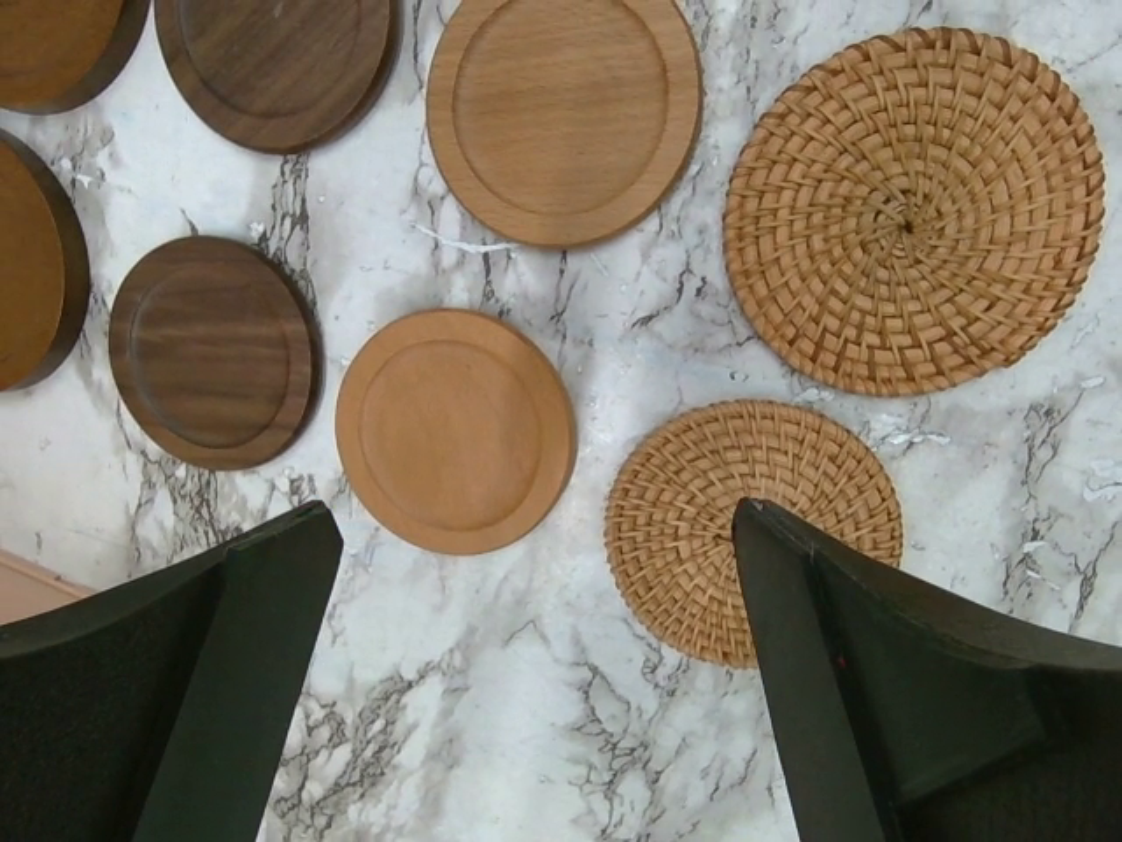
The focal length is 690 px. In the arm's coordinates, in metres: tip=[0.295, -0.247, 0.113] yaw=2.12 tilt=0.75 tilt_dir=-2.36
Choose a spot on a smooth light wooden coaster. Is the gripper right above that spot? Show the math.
Smooth light wooden coaster: at (453, 413)
Going straight down, the gripper lands at: (602, 441)
Error right in the picture ~ -0.053 m
Error up in the picture ~ 0.010 m
Picture right, in the arm's axes = (cos(yaw), sin(yaw)) = (cos(2.12), sin(2.12)) = (-0.522, 0.853)
Picture up, in the arm's axes = (-sin(yaw), cos(yaw)) = (-0.853, -0.522)
Move = error right * picture right + error up * picture up = -0.053 * (-0.522, 0.853) + 0.010 * (-0.853, -0.522) = (0.019, -0.050) m
Goal = tip + move = (0.295, -0.247) + (0.019, -0.050) = (0.314, -0.297) m
Length of the move = sqrt(0.019**2 + (-0.050)**2) = 0.053 m
Lined up (within 0.02 m)? 0.053 >= 0.02, so no
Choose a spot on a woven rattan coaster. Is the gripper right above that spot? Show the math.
Woven rattan coaster: at (914, 214)
Going straight down, the gripper lands at: (602, 441)
Error right in the picture ~ 0.096 m
Error up in the picture ~ 0.074 m
Picture right, in the arm's axes = (cos(yaw), sin(yaw)) = (cos(2.12), sin(2.12)) = (-0.522, 0.853)
Picture up, in the arm's axes = (-sin(yaw), cos(yaw)) = (-0.853, -0.522)
Move = error right * picture right + error up * picture up = 0.096 * (-0.522, 0.853) + 0.074 * (-0.853, -0.522) = (-0.113, 0.043) m
Goal = tip + move = (0.295, -0.247) + (-0.113, 0.043) = (0.182, -0.204) m
Length of the move = sqrt((-0.113)**2 + 0.043**2) = 0.121 m
Lined up (within 0.02 m)? 0.121 >= 0.02, so no
